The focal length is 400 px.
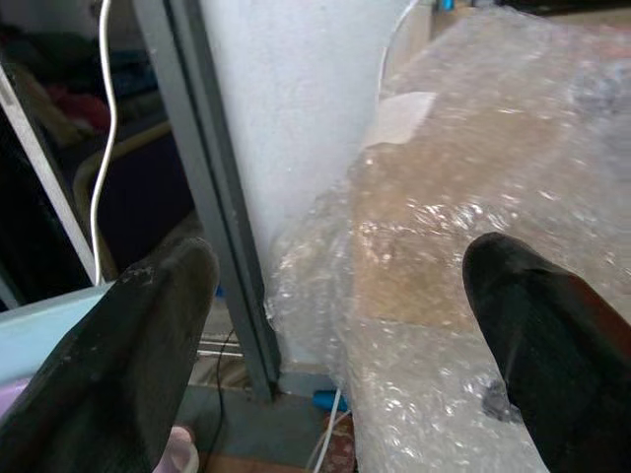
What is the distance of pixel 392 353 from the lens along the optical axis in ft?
0.516

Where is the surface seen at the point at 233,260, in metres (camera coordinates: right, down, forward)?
(-0.171, 0.047, 0.783)

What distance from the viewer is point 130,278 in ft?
0.248

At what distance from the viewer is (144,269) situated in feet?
0.256

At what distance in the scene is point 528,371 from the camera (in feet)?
0.249

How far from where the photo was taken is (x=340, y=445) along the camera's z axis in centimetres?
82.6

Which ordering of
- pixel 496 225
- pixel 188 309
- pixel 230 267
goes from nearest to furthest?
pixel 188 309 < pixel 496 225 < pixel 230 267

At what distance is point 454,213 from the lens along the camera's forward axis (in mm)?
138

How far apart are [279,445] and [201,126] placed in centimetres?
70.8

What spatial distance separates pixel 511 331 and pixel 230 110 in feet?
2.193

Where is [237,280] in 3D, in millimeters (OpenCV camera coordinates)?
(-167, 87, 799)

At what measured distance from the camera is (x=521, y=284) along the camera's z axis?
0.254 ft

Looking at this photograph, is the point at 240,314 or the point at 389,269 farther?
the point at 240,314

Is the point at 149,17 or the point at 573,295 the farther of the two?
the point at 149,17

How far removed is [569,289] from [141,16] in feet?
2.194

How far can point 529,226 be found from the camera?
12.8 centimetres

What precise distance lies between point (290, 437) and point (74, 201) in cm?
80.7

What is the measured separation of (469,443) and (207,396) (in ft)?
3.157

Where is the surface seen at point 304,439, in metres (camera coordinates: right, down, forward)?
(-0.037, 0.459, 0.899)

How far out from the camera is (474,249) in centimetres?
10.3

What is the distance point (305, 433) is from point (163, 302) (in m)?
0.951

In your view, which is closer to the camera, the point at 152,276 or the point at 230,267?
the point at 152,276

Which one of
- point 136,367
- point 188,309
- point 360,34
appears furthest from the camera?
point 360,34
